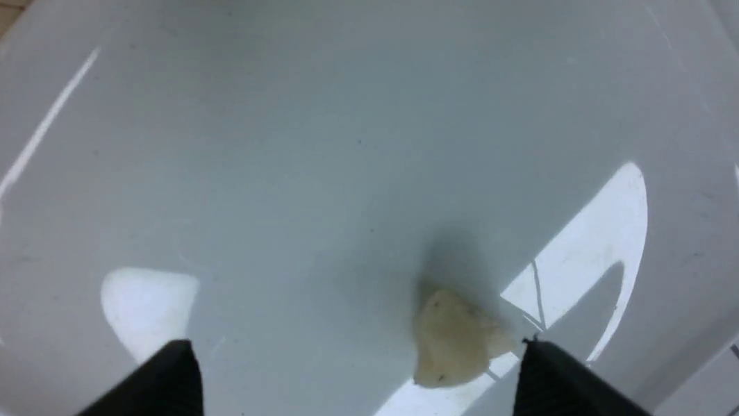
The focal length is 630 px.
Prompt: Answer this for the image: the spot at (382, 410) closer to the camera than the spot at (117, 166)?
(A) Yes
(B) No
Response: (B) No

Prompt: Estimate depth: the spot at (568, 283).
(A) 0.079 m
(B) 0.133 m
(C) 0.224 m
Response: (C) 0.224 m

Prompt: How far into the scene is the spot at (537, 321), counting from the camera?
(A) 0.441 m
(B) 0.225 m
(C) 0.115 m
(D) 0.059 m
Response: (B) 0.225 m

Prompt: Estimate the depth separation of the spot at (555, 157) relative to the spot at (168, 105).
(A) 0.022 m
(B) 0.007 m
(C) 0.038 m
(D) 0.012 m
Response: (C) 0.038 m

